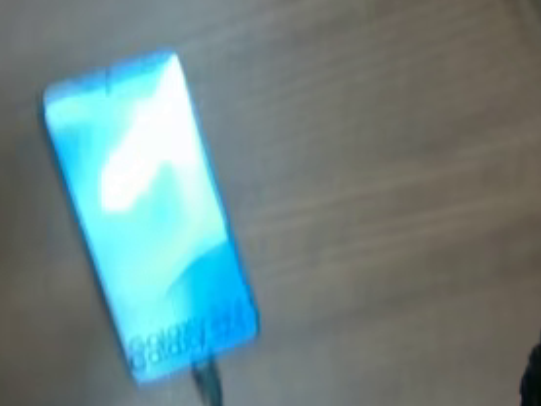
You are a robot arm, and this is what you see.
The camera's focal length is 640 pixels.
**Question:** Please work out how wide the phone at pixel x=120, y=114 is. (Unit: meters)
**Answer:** about 0.072 m

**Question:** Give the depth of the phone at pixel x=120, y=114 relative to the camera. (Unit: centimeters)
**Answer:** about 33.2 cm

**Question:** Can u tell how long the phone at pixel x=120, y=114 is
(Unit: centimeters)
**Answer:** about 16.2 cm

